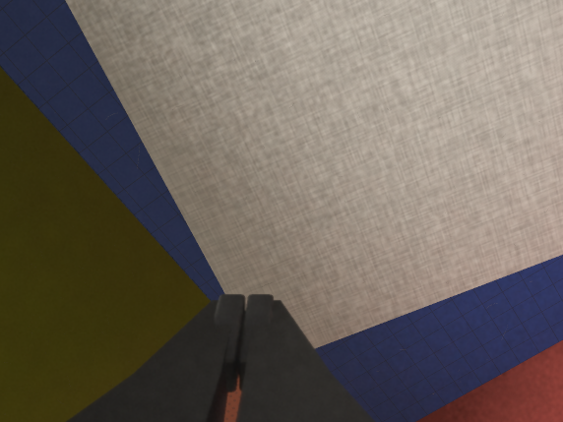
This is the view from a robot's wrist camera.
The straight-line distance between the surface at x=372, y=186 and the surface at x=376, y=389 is 221 mm.
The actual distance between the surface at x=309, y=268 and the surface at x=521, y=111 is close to 224 mm.
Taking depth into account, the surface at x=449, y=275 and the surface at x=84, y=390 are 478 mm apart.
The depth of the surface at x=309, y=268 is 399 mm.
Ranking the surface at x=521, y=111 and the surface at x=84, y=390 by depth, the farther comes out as the surface at x=84, y=390.
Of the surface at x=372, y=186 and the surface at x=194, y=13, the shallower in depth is the surface at x=194, y=13.
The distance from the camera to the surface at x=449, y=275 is 405 mm.
